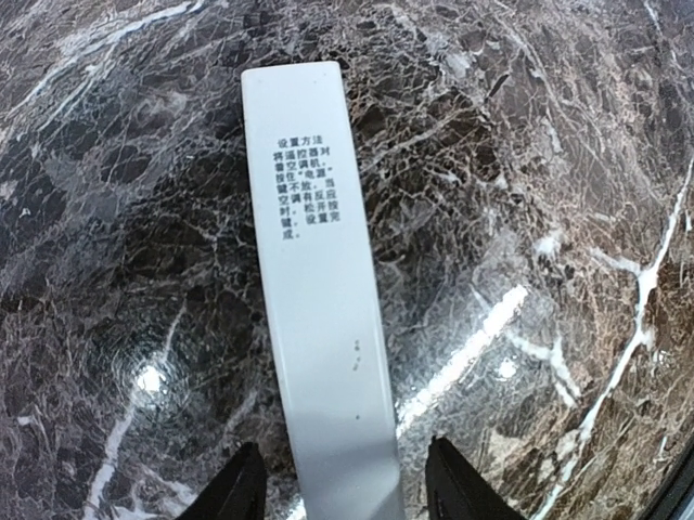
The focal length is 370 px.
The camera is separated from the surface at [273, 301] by 3.6 inches.
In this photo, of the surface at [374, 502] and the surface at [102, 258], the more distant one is the surface at [102, 258].
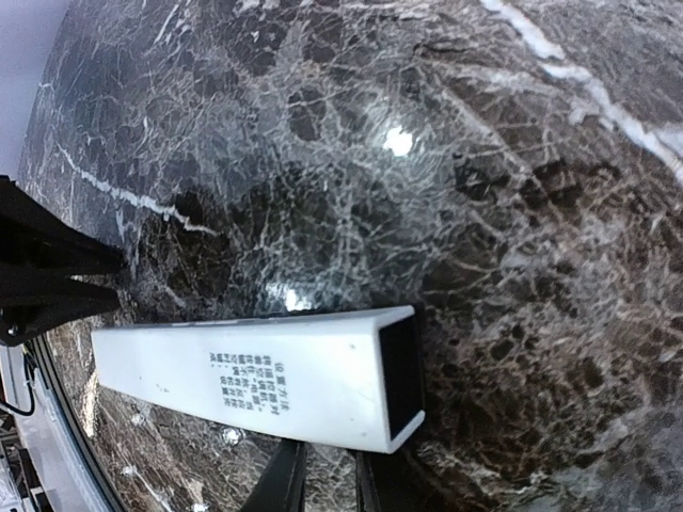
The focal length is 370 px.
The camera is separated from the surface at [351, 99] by 3.9 inches.
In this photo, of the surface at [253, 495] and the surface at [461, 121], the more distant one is the surface at [461, 121].
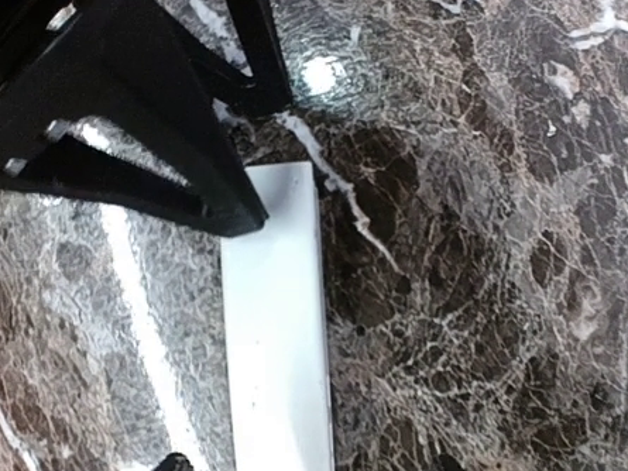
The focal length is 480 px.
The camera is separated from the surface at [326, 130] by 6.6 inches.
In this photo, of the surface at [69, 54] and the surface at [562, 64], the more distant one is the surface at [562, 64].
